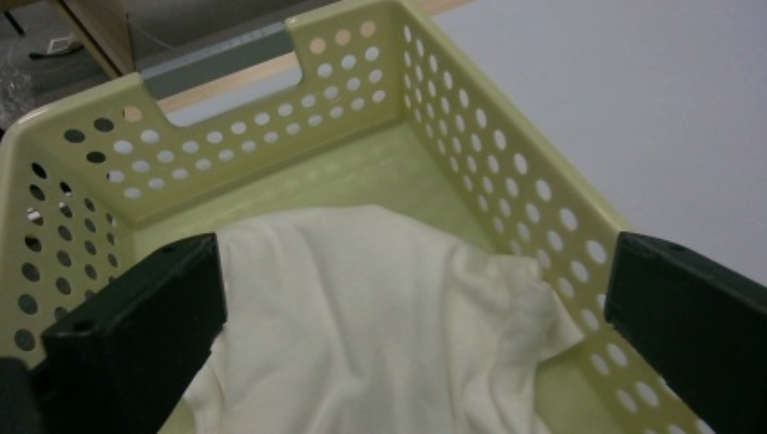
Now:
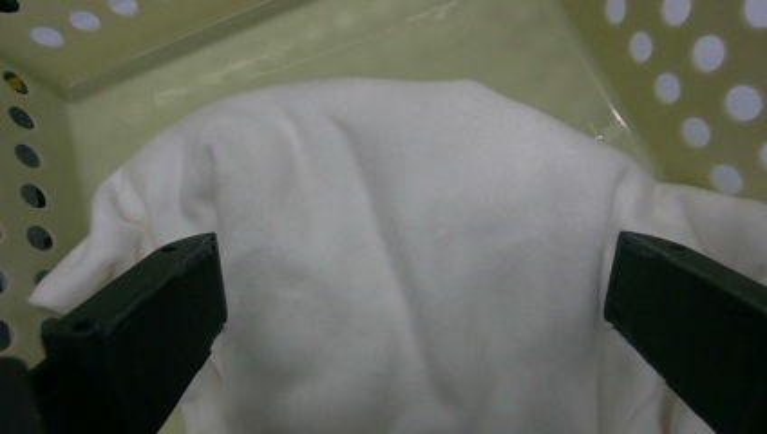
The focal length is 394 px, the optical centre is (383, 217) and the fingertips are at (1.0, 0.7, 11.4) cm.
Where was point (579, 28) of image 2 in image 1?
[445, 174]
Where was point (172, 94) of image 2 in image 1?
[201, 223]
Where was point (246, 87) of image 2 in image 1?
[248, 216]
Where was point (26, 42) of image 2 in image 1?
[120, 196]
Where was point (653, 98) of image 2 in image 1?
[480, 209]
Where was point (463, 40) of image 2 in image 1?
[380, 184]
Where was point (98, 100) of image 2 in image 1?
[153, 228]
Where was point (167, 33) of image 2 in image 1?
[201, 188]
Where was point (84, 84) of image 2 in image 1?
[145, 219]
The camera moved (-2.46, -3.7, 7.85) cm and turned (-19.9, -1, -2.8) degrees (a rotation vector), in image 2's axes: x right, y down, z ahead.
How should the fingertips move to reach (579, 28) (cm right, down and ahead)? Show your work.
In image 1: (445, 174)
Lens distortion: small
Corrected for the turn = (445, 174) rotated by (19.9, 1, 2.8) degrees = (465, 27)
Disparity in x = 465 - 579 = -114 px
Pixels from centre = 465 - 383 = 82 px
Depth = (focal length × move right - pixels from centre × move ahead) / disparity = (394 × (-2.46) - 82 × 7.85) / (-114) = (-969.24 - 643.7) / (-114) = -1612.94 / (-114) = 14.1 cm
Right of the camera ≈ 7.1 cm
Down from the camera ≈ -6.9 cm
From the fingertips = (right, down, depth) - fingertips = (7.1, -6.9, 14.1) - (1.0, 0.7, 11.4) = (6.1, -7.6, 2.7) cm
Between the fingers? no
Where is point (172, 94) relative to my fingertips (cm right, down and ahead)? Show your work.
In image 1: (201, 223)
Lens distortion: small
Corrected for the turn = (201, 223) rotated by (19.9, 1, 2.8) degrees = (202, 72)
Disparity in x = 202 - 172 = 30 px
Pixels from centre = 202 - 383 = -181 px
Depth = (focal length × move right - pixels from centre × move ahead) / disparity = (394 × (-2.46) - (-181) × 7.85) / 30 = (-969.24 - (-1420.85)) / 30 = 451.61 / 30 = 15.1 cm
Right of the camera = (x - centre x) × depth / focal length = (172 - 383) × 15.1 / 394 = -8.1 cm
Down from the camera = (y - centre y) × depth / focal length = (94 - 217) × 15.1 / 394 = -4.7 cm
From the fingertips = (right, down, depth) - fingertips = (-8.1, -4.7, 15.1) - (1.0, 0.7, 11.4) = (-9.1, -5.4, 3.7) cm
Between the fingers? no
